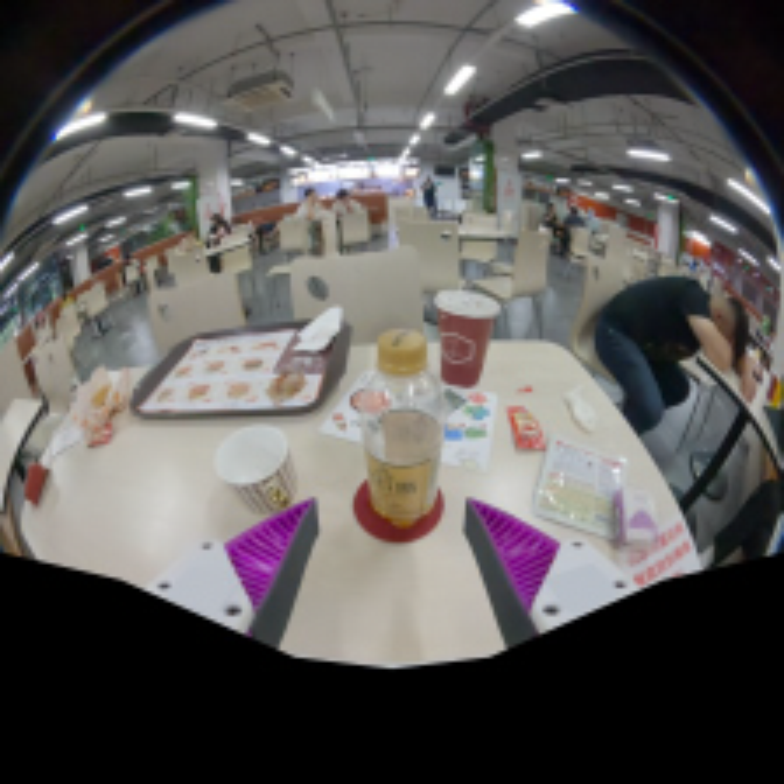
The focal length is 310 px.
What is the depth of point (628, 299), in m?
0.86
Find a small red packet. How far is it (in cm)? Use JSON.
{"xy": [523, 428], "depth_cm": 36.5}
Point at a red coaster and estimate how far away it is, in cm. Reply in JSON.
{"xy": [397, 533], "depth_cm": 25.9}
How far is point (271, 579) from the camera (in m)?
0.08
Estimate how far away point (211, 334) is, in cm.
61.3
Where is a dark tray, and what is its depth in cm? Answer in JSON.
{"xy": [232, 372], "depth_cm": 49.0}
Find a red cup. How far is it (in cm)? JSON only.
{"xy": [463, 337], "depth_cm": 39.3}
